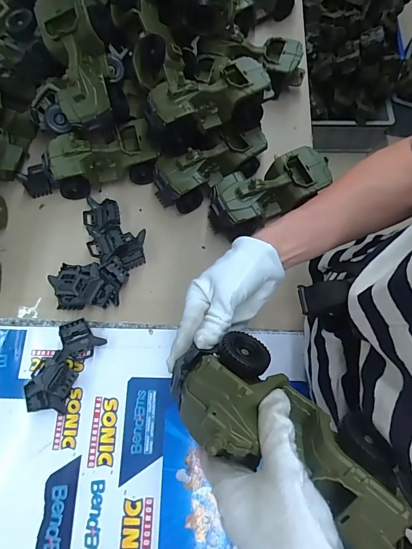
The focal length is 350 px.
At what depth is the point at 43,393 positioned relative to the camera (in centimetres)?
47.0

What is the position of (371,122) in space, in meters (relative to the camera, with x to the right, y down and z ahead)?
(0.605, -0.554, 1.291)

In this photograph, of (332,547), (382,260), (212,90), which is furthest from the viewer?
(212,90)

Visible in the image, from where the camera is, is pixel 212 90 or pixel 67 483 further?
pixel 212 90

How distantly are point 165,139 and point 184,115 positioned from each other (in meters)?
0.050

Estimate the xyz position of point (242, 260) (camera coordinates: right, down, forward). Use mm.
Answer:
(34, -13, 335)

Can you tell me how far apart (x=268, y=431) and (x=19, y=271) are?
0.466m

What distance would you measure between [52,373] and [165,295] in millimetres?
187

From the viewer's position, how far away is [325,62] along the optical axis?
4.021 feet

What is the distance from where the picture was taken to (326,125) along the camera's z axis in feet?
4.248

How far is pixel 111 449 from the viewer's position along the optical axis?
465mm

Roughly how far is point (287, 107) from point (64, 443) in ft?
2.146

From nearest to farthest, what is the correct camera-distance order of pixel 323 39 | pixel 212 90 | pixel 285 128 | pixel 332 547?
pixel 332 547 → pixel 212 90 → pixel 285 128 → pixel 323 39

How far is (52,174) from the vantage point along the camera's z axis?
53.5cm

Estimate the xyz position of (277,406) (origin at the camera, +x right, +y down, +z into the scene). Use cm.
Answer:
(5.4, 9.9, 26.6)

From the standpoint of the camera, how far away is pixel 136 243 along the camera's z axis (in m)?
0.555

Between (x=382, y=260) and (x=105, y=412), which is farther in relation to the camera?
(x=105, y=412)

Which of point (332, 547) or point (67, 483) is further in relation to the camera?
point (67, 483)

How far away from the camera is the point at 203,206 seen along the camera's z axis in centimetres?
57.9

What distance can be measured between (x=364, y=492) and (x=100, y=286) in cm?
39.1

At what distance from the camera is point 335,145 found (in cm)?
138.9

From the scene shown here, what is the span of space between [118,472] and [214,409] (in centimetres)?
26.5

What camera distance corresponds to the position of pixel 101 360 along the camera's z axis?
50.1 centimetres
